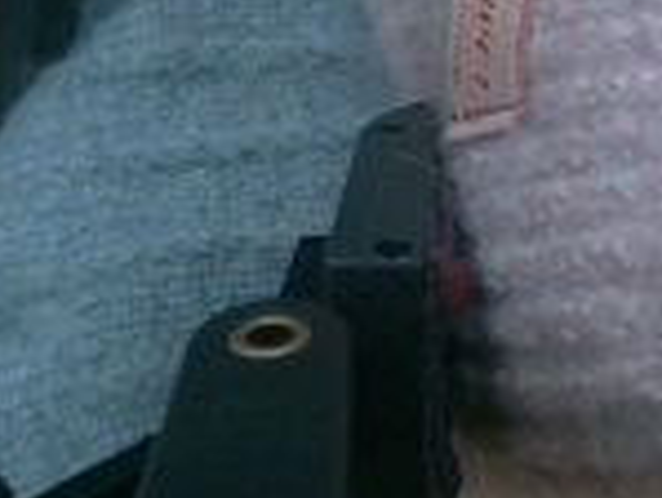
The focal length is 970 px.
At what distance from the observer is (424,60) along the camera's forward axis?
0.108 metres

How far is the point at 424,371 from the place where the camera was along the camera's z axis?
0.077m

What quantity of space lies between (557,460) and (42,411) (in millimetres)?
56

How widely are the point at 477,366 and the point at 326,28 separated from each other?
5.6 cm

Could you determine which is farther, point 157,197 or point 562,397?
point 157,197

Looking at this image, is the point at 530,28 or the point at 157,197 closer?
the point at 530,28

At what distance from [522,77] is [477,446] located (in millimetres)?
35

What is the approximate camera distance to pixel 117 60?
0.439 feet

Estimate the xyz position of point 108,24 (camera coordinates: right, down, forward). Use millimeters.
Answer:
(-31, -32, 140)

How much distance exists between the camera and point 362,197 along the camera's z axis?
0.281 ft

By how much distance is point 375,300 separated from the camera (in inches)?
3.00

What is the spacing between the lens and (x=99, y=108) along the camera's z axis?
0.131 m

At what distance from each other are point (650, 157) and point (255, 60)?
0.207 ft

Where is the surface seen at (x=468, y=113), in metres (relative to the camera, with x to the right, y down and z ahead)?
(0.013, -0.013, 0.091)

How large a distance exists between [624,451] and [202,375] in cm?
3.5

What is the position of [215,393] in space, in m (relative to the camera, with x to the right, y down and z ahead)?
(-0.007, 0.010, 0.068)

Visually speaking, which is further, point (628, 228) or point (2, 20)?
point (2, 20)

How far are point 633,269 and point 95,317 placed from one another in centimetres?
6.2

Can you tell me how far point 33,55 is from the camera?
0.135 m

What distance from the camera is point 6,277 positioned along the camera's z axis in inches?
4.74

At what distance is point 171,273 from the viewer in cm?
11.3
